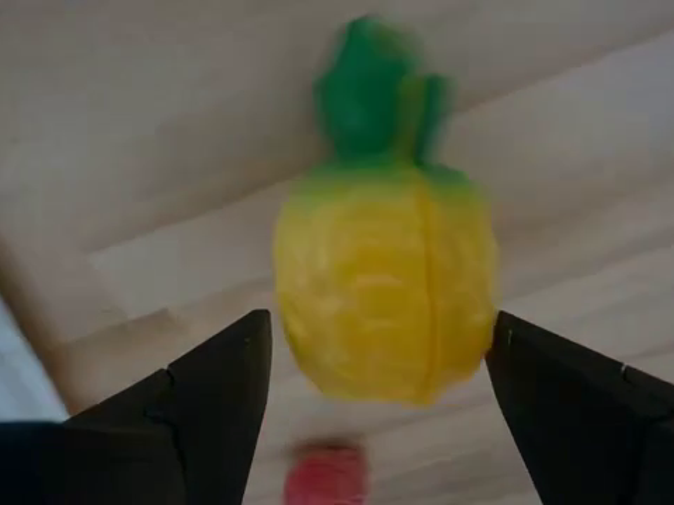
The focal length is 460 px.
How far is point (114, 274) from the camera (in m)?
0.13
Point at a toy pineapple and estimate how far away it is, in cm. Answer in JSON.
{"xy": [385, 247], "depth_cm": 8.3}
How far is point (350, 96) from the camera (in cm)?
9.7
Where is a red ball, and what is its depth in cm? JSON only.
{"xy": [329, 476], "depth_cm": 14.8}
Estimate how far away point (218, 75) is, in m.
0.11
